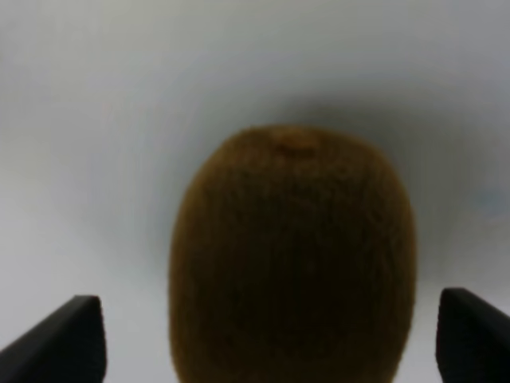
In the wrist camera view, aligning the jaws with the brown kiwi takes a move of 3 mm right and 23 mm up.
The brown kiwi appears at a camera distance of 100 mm.
